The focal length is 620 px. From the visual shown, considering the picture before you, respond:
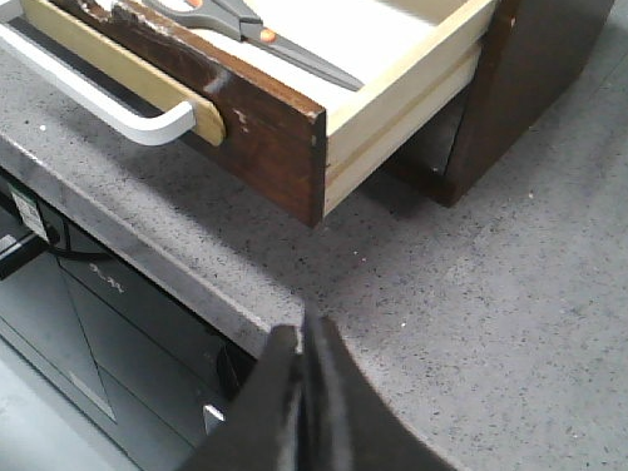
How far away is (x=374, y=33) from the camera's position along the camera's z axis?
40.9 cm

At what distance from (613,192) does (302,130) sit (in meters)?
0.340

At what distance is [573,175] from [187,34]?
0.355 meters

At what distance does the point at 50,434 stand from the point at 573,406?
3.622 ft

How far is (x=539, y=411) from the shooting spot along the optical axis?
0.377 m

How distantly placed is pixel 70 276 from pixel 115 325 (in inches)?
2.89

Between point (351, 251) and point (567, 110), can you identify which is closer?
point (351, 251)

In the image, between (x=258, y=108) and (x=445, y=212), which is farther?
(x=445, y=212)

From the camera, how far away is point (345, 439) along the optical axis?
7.6 cm

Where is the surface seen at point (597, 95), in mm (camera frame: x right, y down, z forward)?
(266, -132, 586)

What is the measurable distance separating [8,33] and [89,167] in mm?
143

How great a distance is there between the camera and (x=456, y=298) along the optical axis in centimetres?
42.4

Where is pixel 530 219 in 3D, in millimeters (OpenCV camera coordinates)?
(164, -12, 476)

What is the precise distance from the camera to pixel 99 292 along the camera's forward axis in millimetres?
654

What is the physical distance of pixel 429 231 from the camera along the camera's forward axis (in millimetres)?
460

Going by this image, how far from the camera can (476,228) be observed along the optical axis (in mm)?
466

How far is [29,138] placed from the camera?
1.619 ft

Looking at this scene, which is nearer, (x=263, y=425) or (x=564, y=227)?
(x=263, y=425)

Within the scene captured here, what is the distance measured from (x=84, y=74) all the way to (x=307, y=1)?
162mm

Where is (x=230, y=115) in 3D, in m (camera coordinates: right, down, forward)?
(-0.042, -0.059, 0.302)

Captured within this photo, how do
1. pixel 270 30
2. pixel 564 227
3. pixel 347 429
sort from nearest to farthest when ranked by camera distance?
pixel 347 429
pixel 270 30
pixel 564 227

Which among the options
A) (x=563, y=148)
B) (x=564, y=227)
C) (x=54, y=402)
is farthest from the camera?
(x=54, y=402)

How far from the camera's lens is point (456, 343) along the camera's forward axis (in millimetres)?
401
